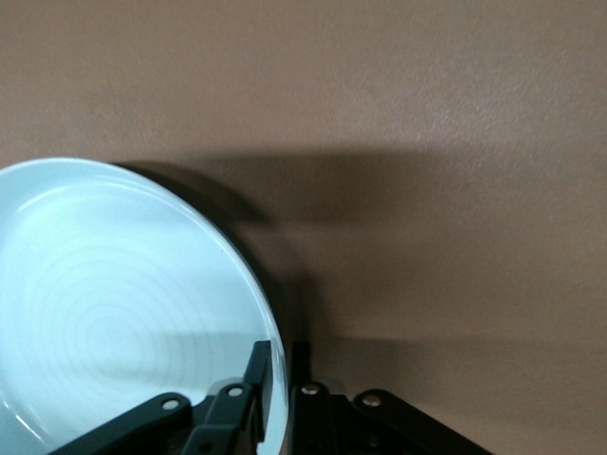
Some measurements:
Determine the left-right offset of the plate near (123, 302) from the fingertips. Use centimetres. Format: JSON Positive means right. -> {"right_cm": -7.7}
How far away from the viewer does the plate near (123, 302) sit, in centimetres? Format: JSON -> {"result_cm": 17.6}
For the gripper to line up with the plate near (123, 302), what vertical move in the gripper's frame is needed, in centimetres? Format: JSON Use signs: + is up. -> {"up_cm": 2.3}
